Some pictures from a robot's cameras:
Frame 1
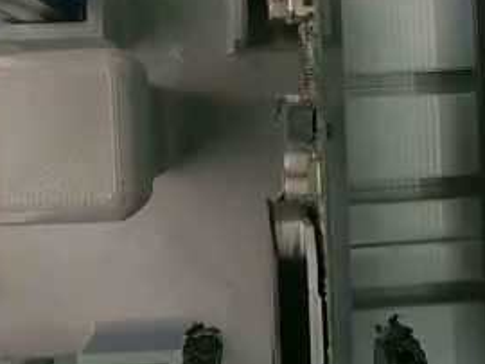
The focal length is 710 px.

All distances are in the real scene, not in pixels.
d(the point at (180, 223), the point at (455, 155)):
10.5 cm
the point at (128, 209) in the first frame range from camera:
12.0 cm
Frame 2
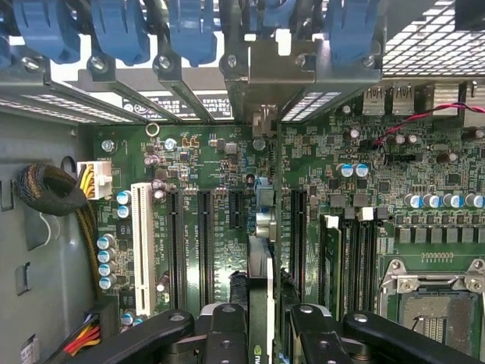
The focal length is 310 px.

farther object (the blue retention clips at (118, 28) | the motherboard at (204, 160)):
The motherboard
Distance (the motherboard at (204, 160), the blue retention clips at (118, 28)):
12.7 cm
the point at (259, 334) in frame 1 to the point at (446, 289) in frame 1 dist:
7.2 cm
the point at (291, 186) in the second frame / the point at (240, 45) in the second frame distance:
12.5 cm
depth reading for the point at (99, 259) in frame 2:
20.1 cm
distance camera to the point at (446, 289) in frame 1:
26.6 cm
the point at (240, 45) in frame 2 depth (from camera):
9.2 cm
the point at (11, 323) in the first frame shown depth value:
26.3 cm
